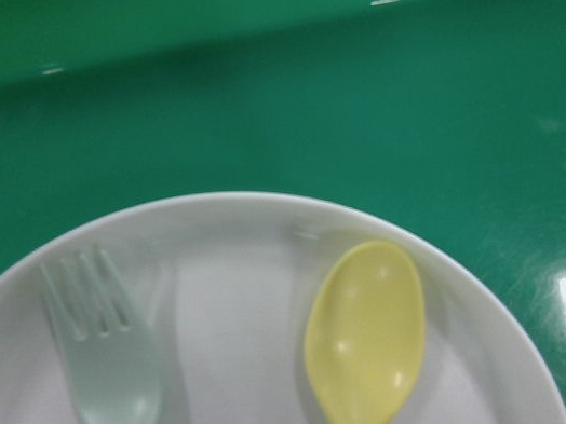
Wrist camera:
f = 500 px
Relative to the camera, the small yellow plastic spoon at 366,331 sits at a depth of 143 mm.
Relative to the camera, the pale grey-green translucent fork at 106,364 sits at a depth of 146 mm.
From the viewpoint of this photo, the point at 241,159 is 152 mm away.
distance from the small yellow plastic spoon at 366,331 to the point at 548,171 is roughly 78 mm
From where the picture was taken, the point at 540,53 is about 154 mm away.
